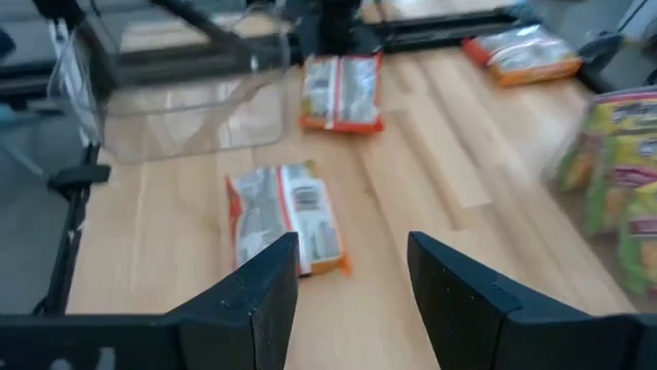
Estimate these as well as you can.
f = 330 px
Q: How far are the tips of the gripper jaws from the yellow-green Maruchan packet at (626, 168) in m? Leave out the unit.
A: 0.368
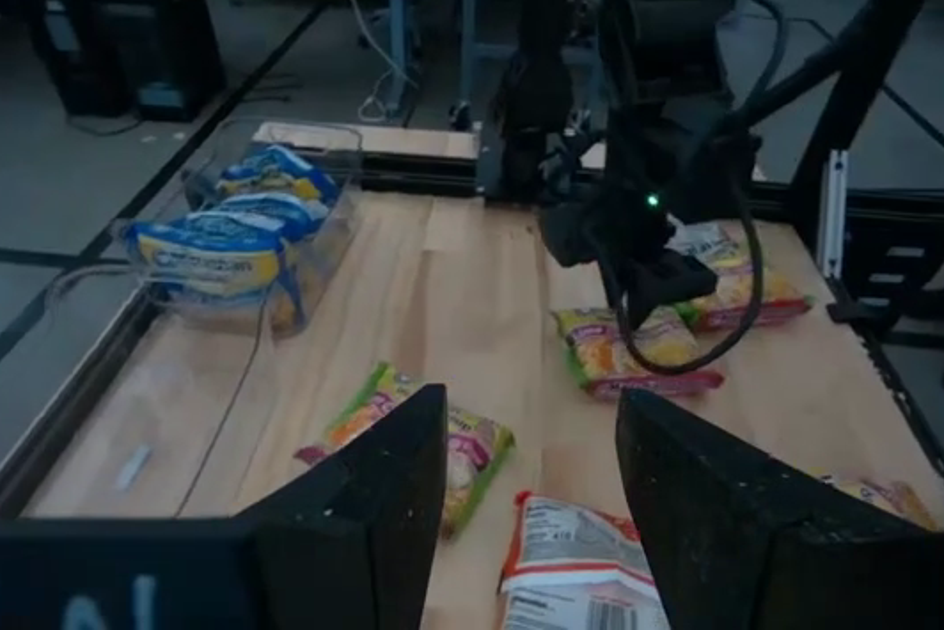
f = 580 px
Q: How far are the tips of the gripper jaws from the yellow-green Chili Shrimp packet at (481, 441) in m? Leave out the unit.
A: 0.344
